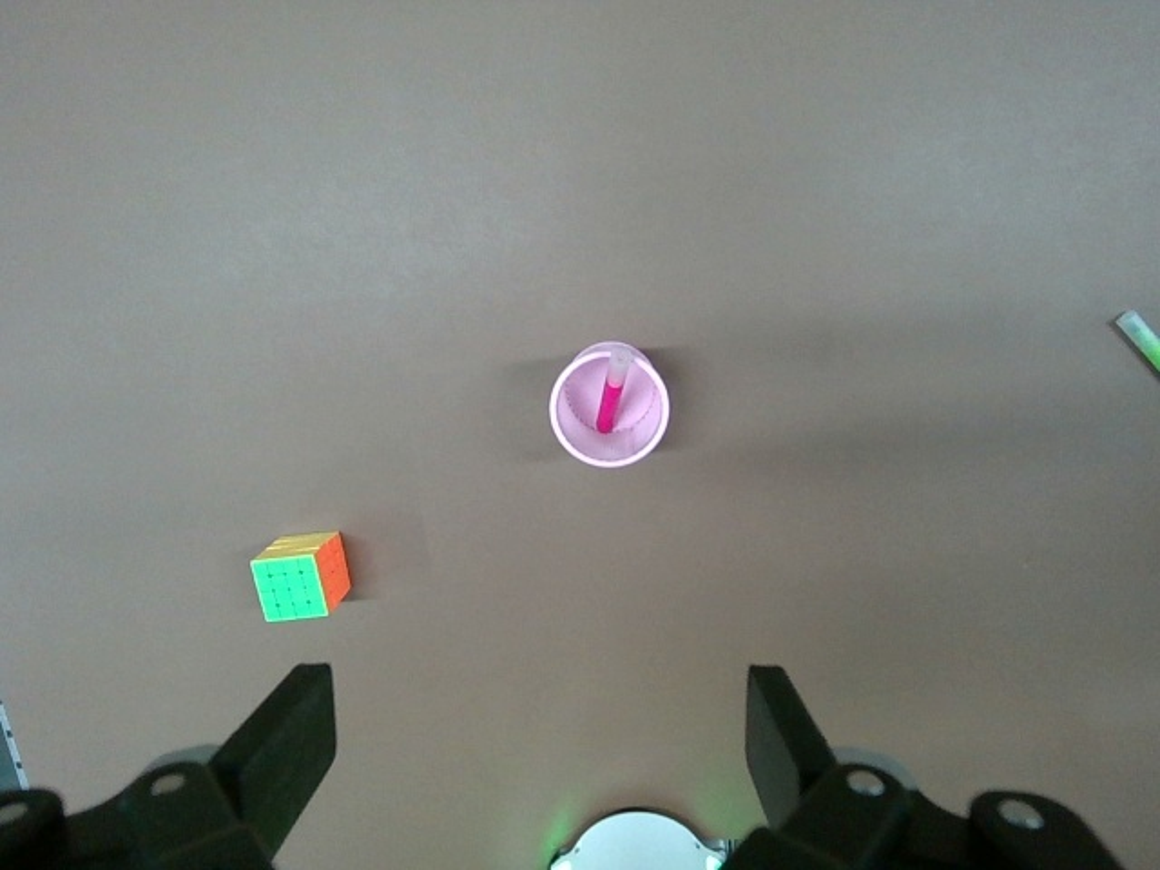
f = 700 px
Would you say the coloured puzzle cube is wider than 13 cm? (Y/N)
N

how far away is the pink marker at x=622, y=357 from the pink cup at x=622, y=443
roughly 9.7 cm

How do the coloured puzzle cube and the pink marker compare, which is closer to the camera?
I'd say the pink marker.

